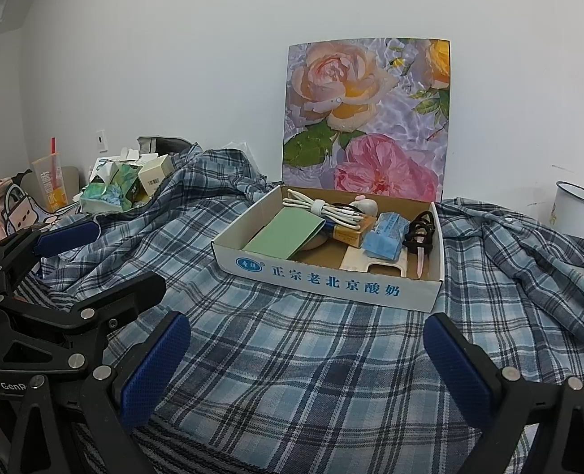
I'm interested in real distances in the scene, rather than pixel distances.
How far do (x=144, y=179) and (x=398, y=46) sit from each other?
20.72 inches

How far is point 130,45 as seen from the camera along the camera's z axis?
0.597m

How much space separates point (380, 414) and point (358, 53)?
0.487 m

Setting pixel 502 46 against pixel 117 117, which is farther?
pixel 117 117

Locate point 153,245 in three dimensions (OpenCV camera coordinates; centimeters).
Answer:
(-20.3, 1.2, 36.8)

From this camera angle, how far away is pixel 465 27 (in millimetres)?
288

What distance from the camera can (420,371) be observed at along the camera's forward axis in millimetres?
168

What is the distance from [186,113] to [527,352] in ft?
2.554

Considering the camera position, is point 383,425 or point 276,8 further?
point 276,8

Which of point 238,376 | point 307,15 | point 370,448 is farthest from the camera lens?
point 307,15

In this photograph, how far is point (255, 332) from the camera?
229mm

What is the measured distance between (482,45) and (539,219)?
34.0cm

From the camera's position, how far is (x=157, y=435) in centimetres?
13.4

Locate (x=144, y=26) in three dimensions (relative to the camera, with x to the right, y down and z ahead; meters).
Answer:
(-0.446, -0.617, 0.545)

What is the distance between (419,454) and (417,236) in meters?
0.248

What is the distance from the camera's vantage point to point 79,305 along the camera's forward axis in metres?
0.094

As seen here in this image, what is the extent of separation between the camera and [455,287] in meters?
0.251

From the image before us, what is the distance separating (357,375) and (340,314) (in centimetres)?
6.7

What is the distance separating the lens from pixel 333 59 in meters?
0.402

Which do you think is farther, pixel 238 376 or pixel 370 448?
pixel 238 376

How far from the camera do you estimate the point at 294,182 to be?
0.507 meters

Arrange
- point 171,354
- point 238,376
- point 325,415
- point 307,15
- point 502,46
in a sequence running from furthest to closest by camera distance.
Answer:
1. point 307,15
2. point 502,46
3. point 238,376
4. point 325,415
5. point 171,354

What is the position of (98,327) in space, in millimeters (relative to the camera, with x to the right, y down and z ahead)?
(-79, 37, 87)
